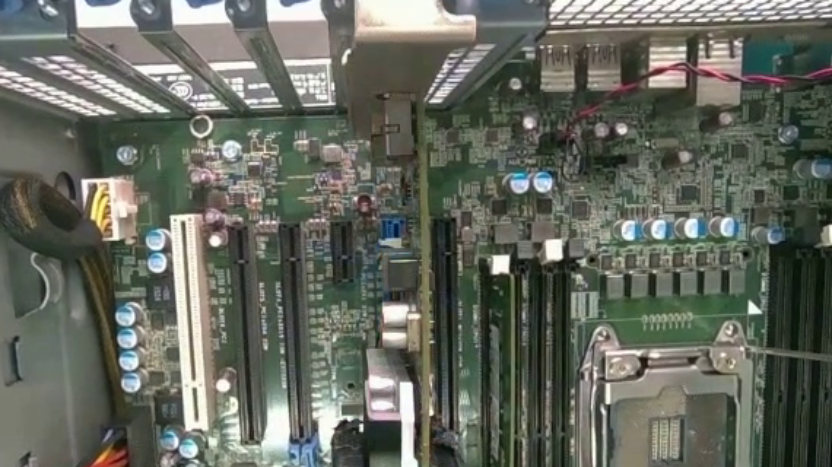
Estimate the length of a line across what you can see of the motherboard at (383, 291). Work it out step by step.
True size ≈ 28.1 cm
Endpoints: (115, 270), (784, 324)
Apparent size = √((784 - 115)² + (324 - 270)²) = 671 px
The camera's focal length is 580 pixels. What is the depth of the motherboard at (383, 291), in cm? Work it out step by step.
Distance from the camera = focal length · true size / apparent size = 580 · 28.1 / 671 = 24.3 cm
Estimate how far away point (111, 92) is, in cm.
17.8
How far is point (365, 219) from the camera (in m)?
0.235
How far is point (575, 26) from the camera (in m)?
0.195
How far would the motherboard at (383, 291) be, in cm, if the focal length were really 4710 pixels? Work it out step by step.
Distance from the camera = focal length · true size / apparent size = 4710 · 28.1 / 671 = 197.2 cm
